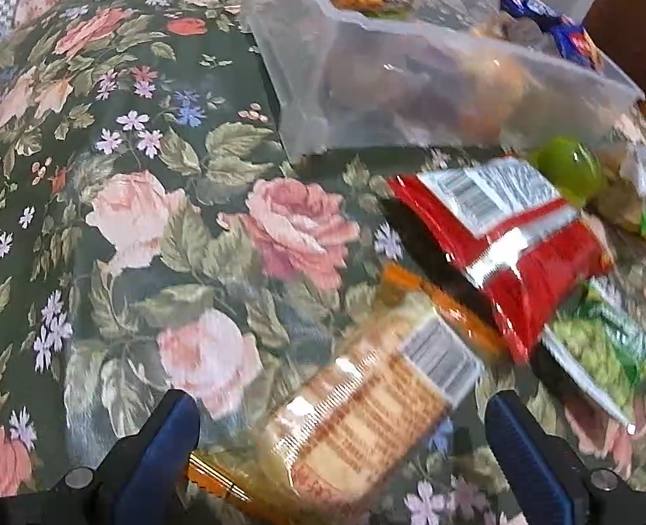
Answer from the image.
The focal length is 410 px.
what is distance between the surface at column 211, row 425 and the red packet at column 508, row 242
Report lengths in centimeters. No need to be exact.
13cm
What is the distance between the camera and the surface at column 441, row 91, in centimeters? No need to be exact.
17cm
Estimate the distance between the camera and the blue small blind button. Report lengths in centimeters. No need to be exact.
This image doesn't seem to have a blue small blind button in it.
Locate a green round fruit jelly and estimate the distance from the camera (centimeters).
column 567, row 169, 21cm
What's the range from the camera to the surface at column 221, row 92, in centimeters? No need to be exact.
20cm
